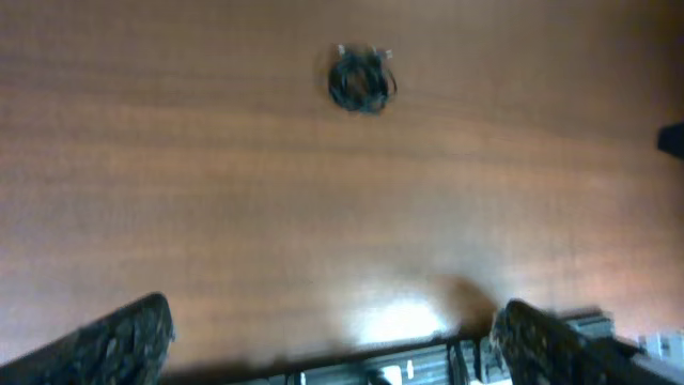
camera-to-point at 184,136 distance	16 in
depth of the point at 641,274	26 in
farther target (the point at 327,56, the point at 95,91)	the point at 327,56
